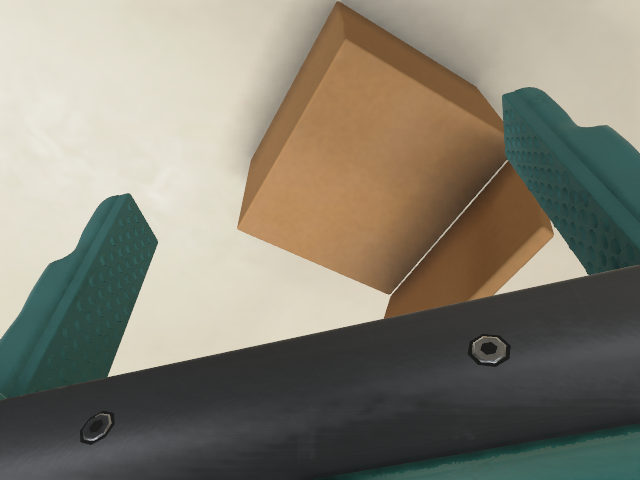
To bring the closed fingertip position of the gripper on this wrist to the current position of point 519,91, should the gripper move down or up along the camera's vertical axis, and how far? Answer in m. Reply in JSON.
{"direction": "up", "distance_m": 0.020}

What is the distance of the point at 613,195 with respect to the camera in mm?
94

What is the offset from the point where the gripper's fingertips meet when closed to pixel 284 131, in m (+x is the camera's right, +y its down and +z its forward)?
(-0.026, -0.064, 0.236)

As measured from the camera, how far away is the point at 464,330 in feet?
0.203

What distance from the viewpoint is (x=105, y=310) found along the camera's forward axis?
0.125m

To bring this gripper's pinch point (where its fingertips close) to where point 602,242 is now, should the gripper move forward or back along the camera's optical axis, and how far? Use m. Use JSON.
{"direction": "back", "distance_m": 0.058}

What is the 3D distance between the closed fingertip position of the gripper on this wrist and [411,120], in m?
0.222

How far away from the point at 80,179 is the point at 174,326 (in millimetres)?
221

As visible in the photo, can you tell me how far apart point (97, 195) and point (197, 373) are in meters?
0.507

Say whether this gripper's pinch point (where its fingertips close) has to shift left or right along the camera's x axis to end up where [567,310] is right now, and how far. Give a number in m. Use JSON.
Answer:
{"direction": "right", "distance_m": 0.031}

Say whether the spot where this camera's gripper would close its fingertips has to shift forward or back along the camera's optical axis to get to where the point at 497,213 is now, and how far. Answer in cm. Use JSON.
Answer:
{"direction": "forward", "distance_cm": 16.2}

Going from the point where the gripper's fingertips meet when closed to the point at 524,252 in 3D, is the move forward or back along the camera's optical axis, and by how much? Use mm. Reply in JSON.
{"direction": "forward", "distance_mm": 93}

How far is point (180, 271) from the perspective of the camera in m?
0.586

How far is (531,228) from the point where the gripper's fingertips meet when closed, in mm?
143

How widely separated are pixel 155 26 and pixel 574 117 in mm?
392

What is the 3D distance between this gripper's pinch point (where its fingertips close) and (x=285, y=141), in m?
0.221

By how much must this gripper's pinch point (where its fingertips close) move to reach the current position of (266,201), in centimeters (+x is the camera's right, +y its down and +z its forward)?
(-4.0, -1.0, 23.9)

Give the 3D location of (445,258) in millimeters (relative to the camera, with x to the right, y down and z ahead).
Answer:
(89, 13, 359)

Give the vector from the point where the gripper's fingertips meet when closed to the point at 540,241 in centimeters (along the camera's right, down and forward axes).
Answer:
(10.6, 2.1, 8.8)

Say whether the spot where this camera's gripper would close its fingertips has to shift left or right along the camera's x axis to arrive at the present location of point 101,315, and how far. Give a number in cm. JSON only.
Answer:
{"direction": "left", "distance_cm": 5.2}
